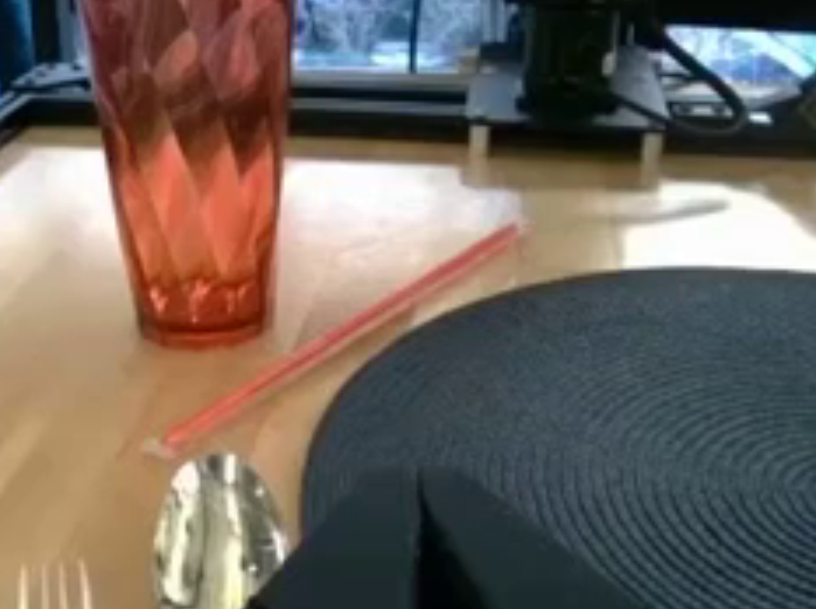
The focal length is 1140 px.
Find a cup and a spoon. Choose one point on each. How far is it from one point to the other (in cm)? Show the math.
Cup: at (187, 1), depth ≈ 44.4 cm
Spoon: at (218, 544), depth ≈ 35.7 cm
Gap in the image plane ≈ 19.6 cm
Depth gap = 44.4 - 35.7 = 8.7 cm
Total distance = sqrt(gap in the image plane^2 + depth gap^2) = sqrt(19.6^2 + 8.7^2) = 21.4 cm
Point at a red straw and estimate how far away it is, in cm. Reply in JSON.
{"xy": [506, 236], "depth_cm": 62.3}
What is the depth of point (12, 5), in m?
2.606
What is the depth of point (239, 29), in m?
0.455
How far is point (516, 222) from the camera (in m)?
0.649
